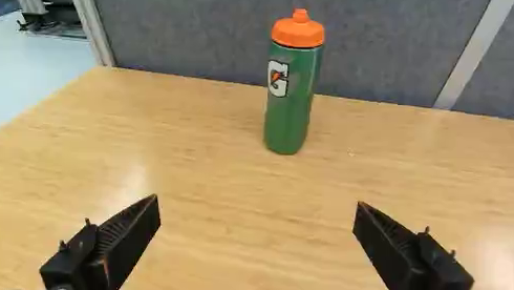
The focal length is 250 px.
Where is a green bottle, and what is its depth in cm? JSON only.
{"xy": [296, 48], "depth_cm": 31.3}
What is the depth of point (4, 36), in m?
2.60
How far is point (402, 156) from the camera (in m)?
0.45
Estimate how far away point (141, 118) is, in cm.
49.6
